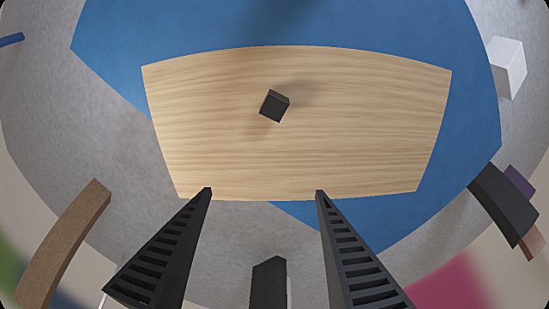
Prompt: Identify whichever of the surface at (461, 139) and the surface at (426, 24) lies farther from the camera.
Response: The surface at (461, 139).

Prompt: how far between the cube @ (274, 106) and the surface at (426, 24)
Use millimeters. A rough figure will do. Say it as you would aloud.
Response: Three hundred thirty-four millimetres.

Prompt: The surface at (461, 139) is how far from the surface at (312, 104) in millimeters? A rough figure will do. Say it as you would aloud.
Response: Four hundred twenty-nine millimetres.

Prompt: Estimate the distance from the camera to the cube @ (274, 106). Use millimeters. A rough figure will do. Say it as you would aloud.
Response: Two hundred eighty-five millimetres.

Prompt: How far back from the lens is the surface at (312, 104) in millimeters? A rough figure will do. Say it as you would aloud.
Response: Three hundred seventeen millimetres.

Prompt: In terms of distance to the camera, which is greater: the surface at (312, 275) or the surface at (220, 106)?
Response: The surface at (312, 275).

